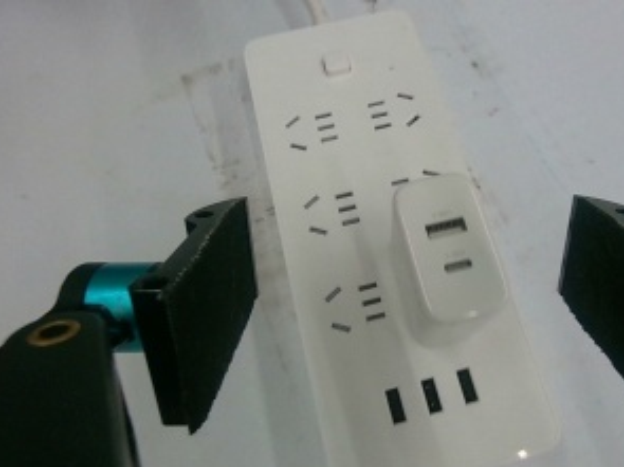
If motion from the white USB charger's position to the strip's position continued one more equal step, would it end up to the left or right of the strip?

left

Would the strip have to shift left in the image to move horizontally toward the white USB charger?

no

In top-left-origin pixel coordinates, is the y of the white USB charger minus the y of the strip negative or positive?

positive

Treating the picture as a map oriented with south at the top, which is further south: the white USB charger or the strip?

the strip

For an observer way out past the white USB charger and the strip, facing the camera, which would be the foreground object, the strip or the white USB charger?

the strip

